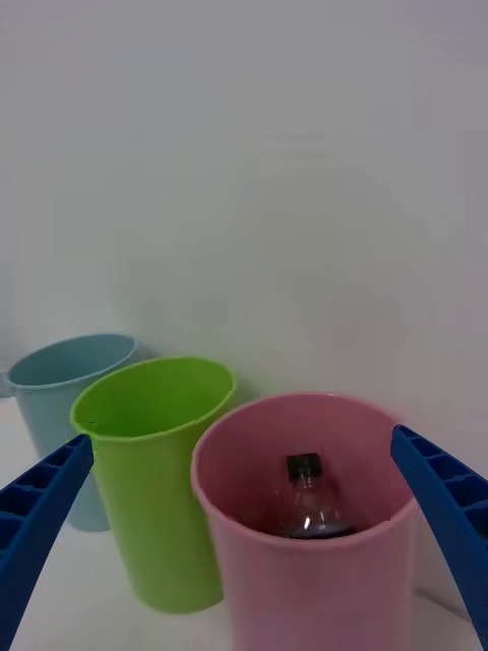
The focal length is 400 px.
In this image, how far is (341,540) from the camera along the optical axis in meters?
0.21

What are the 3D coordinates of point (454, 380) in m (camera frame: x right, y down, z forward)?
(0.169, 0.041, 0.312)

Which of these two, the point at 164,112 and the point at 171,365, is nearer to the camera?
the point at 164,112

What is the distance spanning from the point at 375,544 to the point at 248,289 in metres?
0.26

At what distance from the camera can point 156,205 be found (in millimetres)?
463

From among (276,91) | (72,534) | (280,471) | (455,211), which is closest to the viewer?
(455,211)

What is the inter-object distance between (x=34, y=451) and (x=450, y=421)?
2.249 feet

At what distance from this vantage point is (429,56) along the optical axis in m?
0.26

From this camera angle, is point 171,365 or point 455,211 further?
point 171,365

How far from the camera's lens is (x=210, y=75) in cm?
36.1

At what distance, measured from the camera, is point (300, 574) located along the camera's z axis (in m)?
0.22

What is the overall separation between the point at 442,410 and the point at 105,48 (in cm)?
49.9

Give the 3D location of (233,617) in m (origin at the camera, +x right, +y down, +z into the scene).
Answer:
(-0.005, 0.220, 0.300)

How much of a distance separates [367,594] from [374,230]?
0.25m

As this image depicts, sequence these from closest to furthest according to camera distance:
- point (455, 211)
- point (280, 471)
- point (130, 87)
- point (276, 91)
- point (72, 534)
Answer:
1. point (455, 211)
2. point (276, 91)
3. point (280, 471)
4. point (130, 87)
5. point (72, 534)

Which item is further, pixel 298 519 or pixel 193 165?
pixel 193 165

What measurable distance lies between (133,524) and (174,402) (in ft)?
0.49

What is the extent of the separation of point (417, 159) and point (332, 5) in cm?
12.6

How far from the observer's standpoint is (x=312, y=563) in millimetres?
217

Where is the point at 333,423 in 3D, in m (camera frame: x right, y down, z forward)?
(0.083, 0.084, 0.353)

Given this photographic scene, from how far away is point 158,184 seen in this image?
0.45 meters

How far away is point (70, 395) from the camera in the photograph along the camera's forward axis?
448 mm

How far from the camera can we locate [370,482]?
13.58 inches
